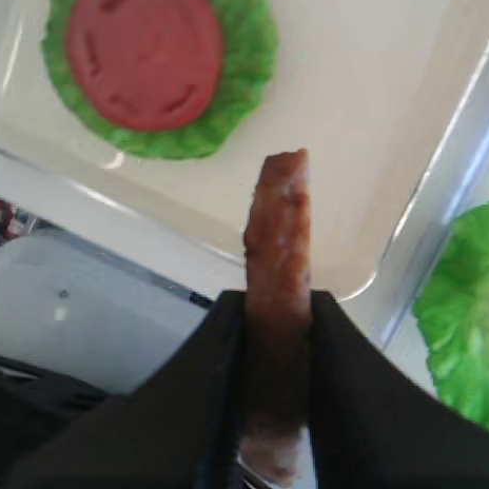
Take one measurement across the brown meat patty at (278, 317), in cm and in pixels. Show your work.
Physical size ~ 1.3 cm
Opposite edges: (246, 317), (311, 318)
Size in the image = sqrt((311 - 246)**2 + (318 - 317)**2) = 65 px
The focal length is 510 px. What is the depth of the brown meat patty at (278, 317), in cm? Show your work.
Depth = focal length * physical size / size in the image = 510 * 1.3 / 65 = 10.2 cm
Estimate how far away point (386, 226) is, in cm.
28.5
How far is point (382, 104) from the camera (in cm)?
27.4
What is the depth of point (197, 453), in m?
0.058
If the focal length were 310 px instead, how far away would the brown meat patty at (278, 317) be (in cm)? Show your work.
Depth = focal length * physical size / size in the image = 310 * 1.3 / 65 = 6.2 cm
